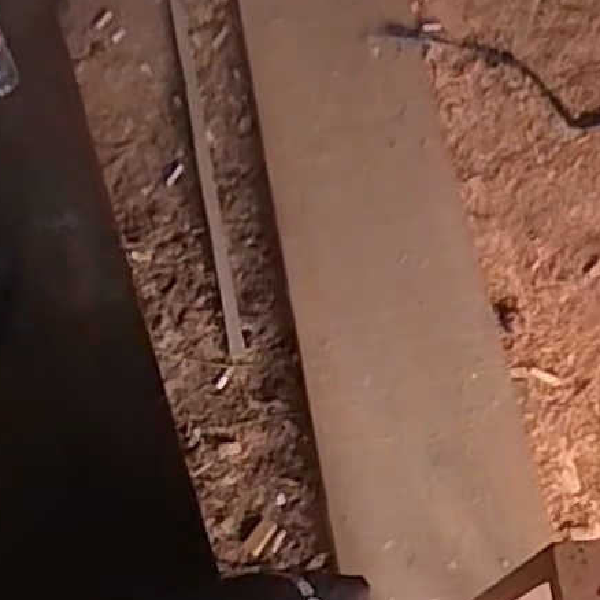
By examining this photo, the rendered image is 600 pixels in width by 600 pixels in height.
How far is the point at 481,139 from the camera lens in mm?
1448

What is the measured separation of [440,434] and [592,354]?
0.275 meters

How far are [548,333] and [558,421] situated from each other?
0.136 m

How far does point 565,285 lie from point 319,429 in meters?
0.441

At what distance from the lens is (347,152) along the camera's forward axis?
4.597 ft

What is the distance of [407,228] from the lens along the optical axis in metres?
1.329

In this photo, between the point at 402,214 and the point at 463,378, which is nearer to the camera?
the point at 463,378

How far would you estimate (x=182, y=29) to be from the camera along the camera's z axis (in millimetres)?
1555

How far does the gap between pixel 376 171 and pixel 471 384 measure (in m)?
0.382

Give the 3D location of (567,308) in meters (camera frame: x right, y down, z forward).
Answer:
(0.393, 0.015, 1.294)

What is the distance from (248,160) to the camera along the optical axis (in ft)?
4.771

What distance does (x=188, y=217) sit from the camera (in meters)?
1.407

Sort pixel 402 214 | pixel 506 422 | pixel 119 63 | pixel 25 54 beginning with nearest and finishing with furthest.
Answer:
pixel 25 54, pixel 506 422, pixel 402 214, pixel 119 63

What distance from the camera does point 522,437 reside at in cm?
118.6

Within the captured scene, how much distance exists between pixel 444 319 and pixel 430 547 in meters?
0.334

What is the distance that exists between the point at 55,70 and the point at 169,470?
55.9 centimetres

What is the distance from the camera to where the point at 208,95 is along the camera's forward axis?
150.7cm

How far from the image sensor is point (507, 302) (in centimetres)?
129.9

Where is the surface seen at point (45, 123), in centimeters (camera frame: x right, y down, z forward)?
(-29.3, -20.2, 101.7)

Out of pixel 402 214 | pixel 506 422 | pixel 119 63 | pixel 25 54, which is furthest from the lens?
pixel 119 63

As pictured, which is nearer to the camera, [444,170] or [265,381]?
[265,381]

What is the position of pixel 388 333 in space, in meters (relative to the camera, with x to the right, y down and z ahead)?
(0.124, 0.048, 1.222)
